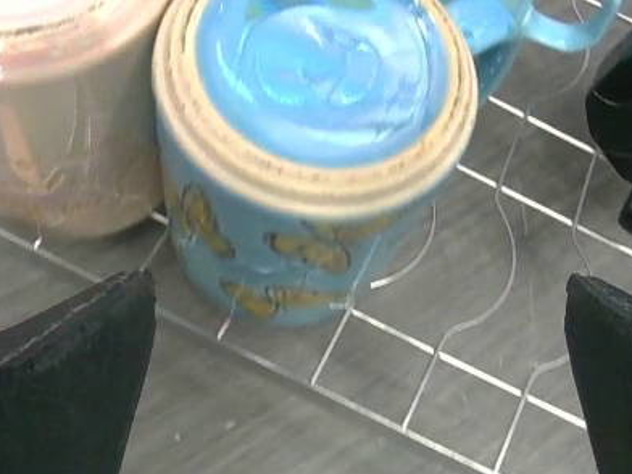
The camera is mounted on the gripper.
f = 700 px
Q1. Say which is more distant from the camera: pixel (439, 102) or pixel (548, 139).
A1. Pixel (548, 139).

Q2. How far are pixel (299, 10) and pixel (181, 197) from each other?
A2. About 6.0 centimetres.

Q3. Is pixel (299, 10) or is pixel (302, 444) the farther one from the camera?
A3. Pixel (302, 444).

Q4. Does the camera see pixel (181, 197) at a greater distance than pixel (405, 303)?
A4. No.

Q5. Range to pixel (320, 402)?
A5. About 30.2 centimetres.

